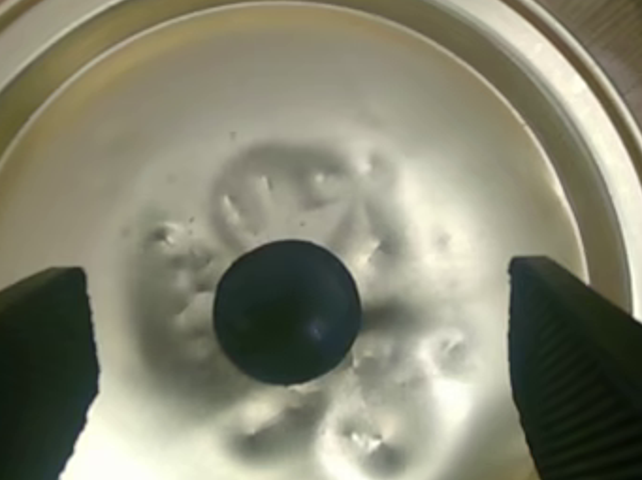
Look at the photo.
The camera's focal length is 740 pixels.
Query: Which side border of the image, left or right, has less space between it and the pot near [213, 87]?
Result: left
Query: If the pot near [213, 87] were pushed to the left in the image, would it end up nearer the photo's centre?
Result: no
